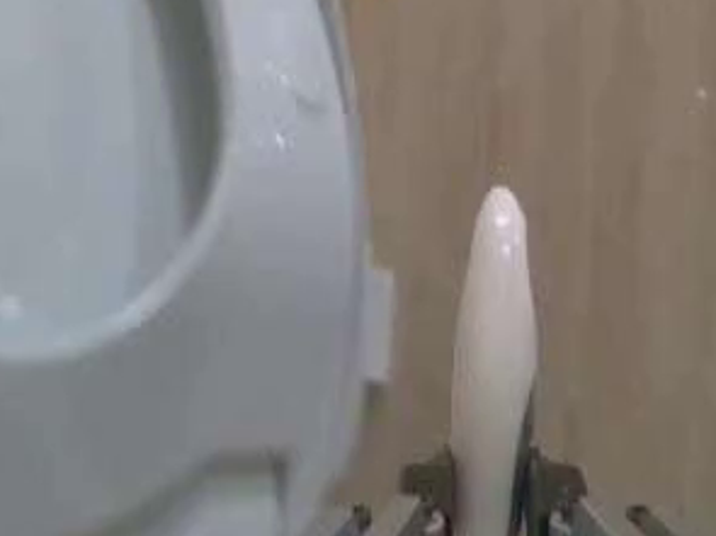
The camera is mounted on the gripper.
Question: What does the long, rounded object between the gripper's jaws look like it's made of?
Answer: It looks like smooth, glossy plastic.

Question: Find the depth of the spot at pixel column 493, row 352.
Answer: 0.192 meters.

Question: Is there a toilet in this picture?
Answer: Yes, part of a toilet is visible on the left side.

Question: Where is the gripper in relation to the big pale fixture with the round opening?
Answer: The gripper is next to the toilet, on its right side in the photo.

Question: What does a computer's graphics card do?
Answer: It processes and renders the images shown on the screen.

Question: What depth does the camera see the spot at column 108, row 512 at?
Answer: 0.385 meters.

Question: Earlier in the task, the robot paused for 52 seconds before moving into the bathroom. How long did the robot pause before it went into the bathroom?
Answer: 52 seconds

